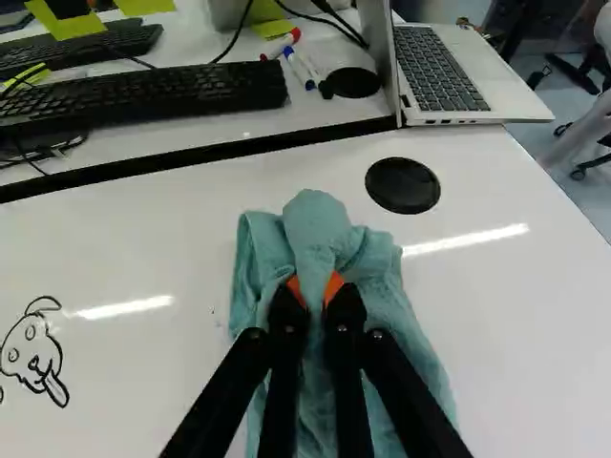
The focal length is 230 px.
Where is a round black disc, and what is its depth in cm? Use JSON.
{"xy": [403, 186], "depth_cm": 27.6}
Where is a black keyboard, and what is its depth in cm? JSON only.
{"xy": [144, 98], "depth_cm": 30.9}
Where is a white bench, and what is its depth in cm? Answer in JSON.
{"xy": [144, 239], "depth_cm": 24.4}
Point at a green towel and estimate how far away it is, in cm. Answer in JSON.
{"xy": [320, 224], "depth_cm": 16.9}
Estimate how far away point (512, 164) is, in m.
0.294
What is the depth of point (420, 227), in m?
0.251
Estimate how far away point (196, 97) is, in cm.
31.2
